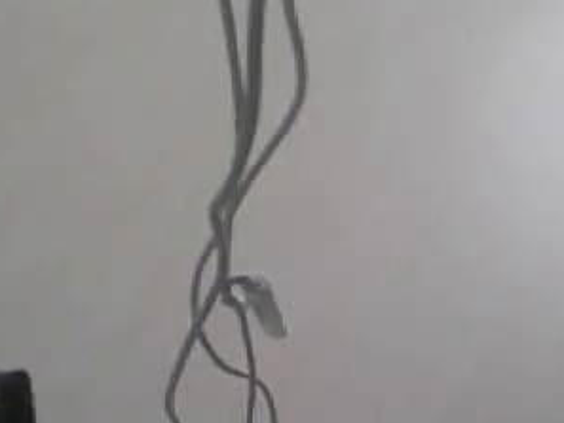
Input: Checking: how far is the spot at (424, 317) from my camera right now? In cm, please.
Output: 39.3 centimetres.
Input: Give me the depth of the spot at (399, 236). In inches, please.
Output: 16.7 inches.
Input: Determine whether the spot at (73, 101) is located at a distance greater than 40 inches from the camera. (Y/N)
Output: N.
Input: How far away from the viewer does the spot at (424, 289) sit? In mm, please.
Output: 403 millimetres.
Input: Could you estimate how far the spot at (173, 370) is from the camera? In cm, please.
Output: 37.5 centimetres.
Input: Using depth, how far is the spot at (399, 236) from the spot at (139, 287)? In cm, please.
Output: 11.8 centimetres.
